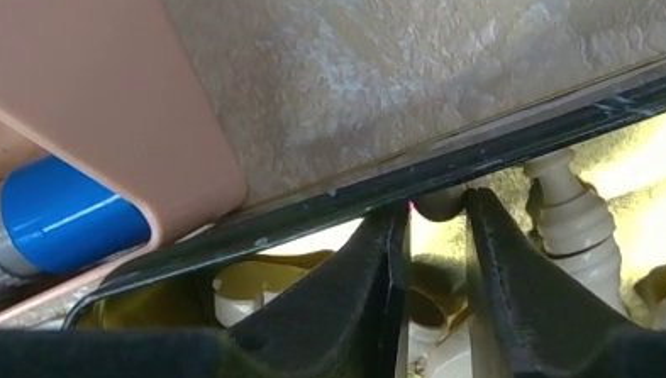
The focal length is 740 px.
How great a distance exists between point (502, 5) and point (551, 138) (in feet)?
0.184

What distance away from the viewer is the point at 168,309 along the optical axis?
0.571 ft

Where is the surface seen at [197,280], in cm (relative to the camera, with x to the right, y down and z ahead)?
(-3.2, 2.2, 18.7)

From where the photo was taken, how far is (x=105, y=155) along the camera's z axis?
14.1cm

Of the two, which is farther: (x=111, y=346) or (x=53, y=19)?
(x=53, y=19)

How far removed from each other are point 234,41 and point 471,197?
76mm

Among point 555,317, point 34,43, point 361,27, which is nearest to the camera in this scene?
point 555,317

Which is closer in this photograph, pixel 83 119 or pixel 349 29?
pixel 83 119

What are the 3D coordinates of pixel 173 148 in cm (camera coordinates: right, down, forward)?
(-3.3, -0.9, 16.2)

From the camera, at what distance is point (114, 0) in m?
0.166

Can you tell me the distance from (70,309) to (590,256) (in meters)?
0.107

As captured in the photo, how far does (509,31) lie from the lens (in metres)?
0.161

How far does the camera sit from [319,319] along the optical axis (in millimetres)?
85

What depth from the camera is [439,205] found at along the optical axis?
14.1 cm

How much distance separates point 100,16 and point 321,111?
2.05 inches

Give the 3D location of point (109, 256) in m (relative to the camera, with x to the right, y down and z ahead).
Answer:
(-0.048, 0.015, 0.174)

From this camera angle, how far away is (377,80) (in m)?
0.172

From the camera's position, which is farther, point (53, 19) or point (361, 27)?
point (361, 27)

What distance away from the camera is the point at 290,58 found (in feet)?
0.583

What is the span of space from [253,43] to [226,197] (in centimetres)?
3.7

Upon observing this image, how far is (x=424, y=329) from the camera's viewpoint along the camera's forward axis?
0.164m

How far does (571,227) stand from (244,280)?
0.080 metres

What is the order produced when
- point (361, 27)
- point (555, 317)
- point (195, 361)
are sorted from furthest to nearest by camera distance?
1. point (361, 27)
2. point (555, 317)
3. point (195, 361)
